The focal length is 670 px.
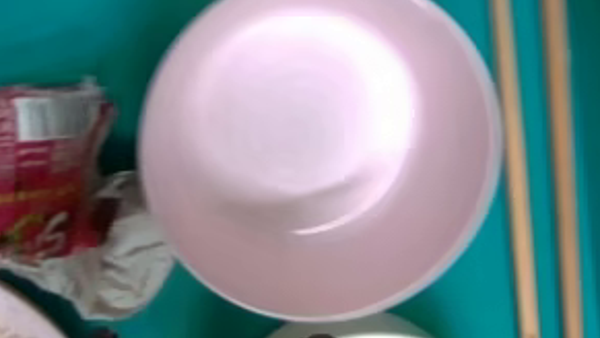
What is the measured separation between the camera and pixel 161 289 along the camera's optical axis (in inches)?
11.03

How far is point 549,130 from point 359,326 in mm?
112

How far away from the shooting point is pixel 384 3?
22.7 cm

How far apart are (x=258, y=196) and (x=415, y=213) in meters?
0.06

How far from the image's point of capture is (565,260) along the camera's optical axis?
29.7 centimetres

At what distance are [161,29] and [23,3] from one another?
0.178 feet

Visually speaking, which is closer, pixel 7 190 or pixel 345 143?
pixel 7 190

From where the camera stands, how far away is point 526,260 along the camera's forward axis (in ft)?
0.97

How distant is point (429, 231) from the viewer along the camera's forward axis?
0.25m

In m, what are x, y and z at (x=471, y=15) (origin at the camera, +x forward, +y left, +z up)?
(0.271, -0.066, 0.061)

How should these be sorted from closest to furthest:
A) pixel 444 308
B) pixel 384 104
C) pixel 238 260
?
pixel 238 260, pixel 384 104, pixel 444 308

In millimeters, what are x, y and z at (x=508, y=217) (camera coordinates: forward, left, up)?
(294, -85, -20)

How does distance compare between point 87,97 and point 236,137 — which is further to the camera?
point 236,137

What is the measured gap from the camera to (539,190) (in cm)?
29.2

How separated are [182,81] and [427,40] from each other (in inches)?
3.35

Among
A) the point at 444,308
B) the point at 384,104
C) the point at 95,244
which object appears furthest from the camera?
the point at 444,308

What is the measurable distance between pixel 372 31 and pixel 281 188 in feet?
0.23

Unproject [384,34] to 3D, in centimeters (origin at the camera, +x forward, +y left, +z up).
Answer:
(24.8, -3.0, 5.0)

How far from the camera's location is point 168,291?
0.28 meters

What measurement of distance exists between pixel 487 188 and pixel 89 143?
14.0 cm

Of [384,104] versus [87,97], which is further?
[384,104]

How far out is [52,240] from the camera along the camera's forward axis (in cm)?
22.0

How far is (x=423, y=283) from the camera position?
241mm
